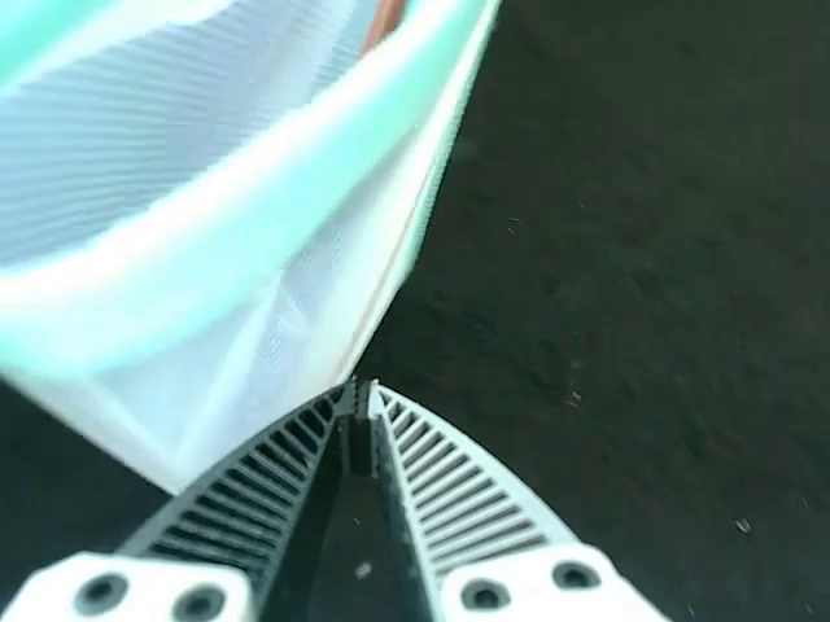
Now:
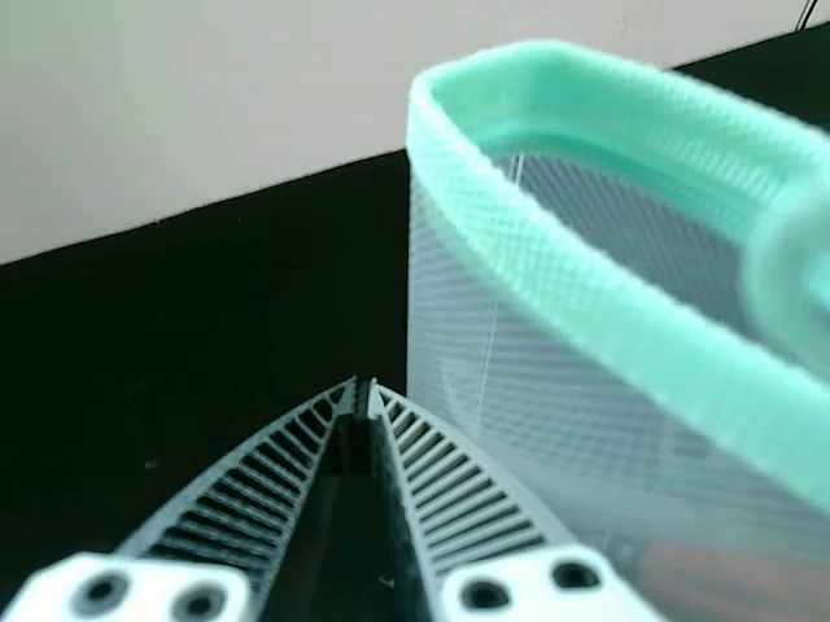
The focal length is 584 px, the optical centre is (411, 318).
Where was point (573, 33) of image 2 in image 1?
out of view
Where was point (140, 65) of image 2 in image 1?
out of view
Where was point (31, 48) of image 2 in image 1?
out of view
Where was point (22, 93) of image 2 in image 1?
out of view
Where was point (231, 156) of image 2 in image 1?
out of view
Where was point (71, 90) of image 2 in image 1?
out of view
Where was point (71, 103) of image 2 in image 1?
out of view
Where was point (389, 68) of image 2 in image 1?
out of view
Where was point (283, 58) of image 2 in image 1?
out of view
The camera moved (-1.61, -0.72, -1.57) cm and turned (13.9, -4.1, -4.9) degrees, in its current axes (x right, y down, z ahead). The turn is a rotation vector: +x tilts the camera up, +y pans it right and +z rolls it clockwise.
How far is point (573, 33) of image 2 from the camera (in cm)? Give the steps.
Same point in image 1: out of view, so can't triangulate
Depth by eye ≈ 45.3 cm
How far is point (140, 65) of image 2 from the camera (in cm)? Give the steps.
Same point in image 1: out of view, so can't triangulate
Depth by eye ≈ 33.8 cm
